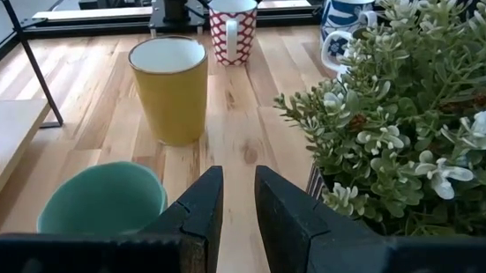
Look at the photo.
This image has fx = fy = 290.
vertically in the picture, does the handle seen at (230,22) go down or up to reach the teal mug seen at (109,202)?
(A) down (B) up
A
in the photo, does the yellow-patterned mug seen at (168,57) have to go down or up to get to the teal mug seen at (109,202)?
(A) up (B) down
B
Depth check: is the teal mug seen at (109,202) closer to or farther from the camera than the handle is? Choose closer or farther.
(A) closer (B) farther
A
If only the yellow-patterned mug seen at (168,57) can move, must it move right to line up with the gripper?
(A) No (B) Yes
B
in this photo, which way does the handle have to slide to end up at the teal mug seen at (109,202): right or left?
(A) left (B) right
A
